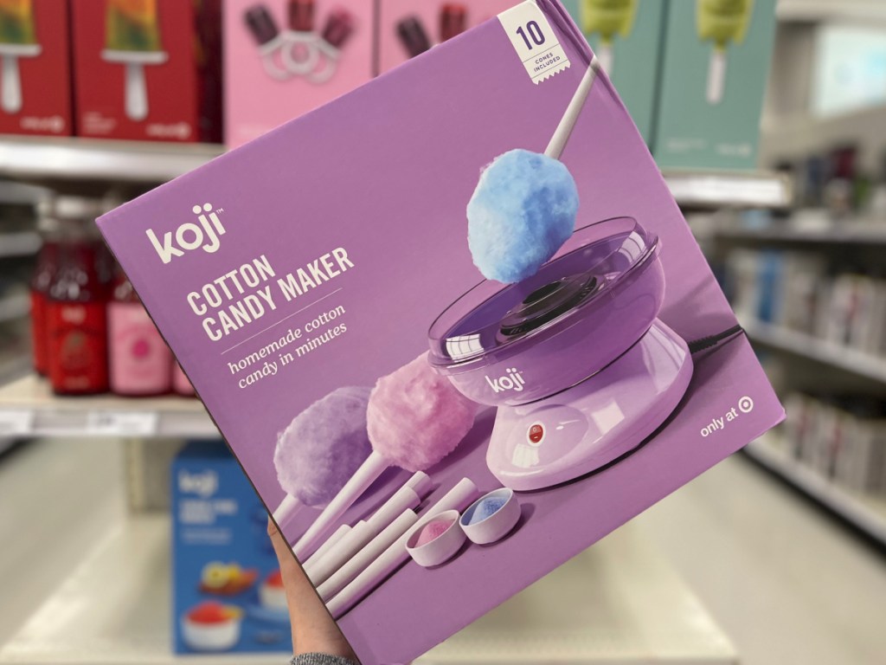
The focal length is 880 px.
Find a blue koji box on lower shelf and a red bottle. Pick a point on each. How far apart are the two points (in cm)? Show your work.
Blue koji box on lower shelf: pixel (223, 558), depth ~ 104.0 cm
Red bottle: pixel (78, 318), depth ~ 99.9 cm
Difference in the image plane ~ 32.3 cm
Depth difference = 104.0 - 99.9 = 4.1 cm
Straight-line distance = sqrt(difference in the image plane**2 + depth difference**2) = sqrt(32.3**2 + 4.1**2) = 32.6 cm
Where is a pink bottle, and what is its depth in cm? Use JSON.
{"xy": [136, 346], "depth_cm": 100.2}
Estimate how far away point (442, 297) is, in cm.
63.1
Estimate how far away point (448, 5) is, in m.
0.922
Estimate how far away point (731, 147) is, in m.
0.919
